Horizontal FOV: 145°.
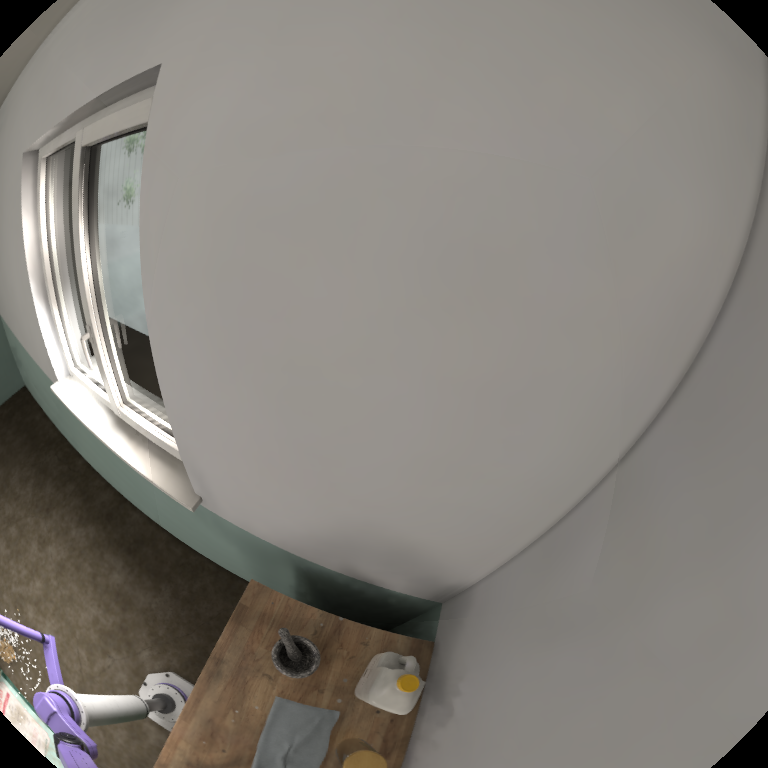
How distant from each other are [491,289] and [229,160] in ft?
1.26

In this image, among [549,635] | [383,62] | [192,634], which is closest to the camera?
[383,62]

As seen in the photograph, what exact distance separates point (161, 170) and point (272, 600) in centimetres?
109.2

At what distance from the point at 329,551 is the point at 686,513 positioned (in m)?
0.84

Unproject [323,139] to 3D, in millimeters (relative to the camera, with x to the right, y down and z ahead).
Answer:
(-70, -282, 266)

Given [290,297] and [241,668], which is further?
[241,668]

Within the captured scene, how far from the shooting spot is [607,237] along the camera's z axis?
0.24m

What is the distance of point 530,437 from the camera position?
409 mm

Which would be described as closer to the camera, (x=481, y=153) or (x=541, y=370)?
(x=481, y=153)

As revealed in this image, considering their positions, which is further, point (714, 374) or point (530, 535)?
point (530, 535)

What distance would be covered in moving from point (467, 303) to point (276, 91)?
14.50 inches

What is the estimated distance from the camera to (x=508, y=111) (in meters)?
0.21

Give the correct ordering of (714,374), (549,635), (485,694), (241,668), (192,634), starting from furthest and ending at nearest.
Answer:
(192,634) → (241,668) → (485,694) → (549,635) → (714,374)

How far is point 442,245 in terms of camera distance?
1.009ft

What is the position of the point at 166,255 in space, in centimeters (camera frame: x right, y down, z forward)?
(-37.6, -22.2, 39.8)

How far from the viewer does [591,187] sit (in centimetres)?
22.3

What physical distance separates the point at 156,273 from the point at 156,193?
0.15 m

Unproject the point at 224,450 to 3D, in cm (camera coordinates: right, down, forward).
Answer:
(-37.7, 15.7, 64.0)

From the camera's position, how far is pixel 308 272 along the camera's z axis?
0.36 meters

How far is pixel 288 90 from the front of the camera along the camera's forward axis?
0.23 m

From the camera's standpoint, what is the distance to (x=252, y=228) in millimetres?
346

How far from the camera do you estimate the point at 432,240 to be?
30.7 cm
